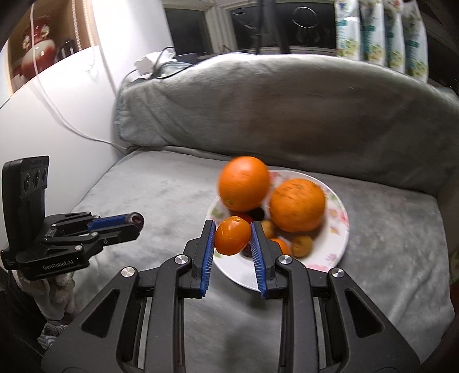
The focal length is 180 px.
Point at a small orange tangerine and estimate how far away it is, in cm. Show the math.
Location: (231, 236)
Endpoints: (217, 228), (246, 245)
Apparent size = sqrt((246 - 217)**2 + (245 - 228)**2) = 34 px
Real size ~ 2.3 cm
Distance = focal length * real size / apparent size = 180 * 2.3 / 34 = 12.2 cm
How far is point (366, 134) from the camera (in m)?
0.202
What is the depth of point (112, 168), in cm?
45.5
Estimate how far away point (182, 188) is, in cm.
32.7
